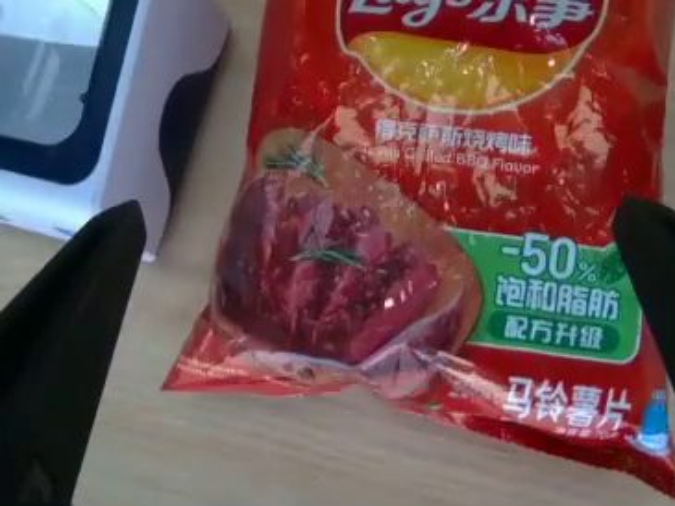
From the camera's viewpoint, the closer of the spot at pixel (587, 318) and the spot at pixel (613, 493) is the spot at pixel (587, 318).
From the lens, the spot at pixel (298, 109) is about 20.7 cm away.
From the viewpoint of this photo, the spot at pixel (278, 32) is 21.5 cm away.
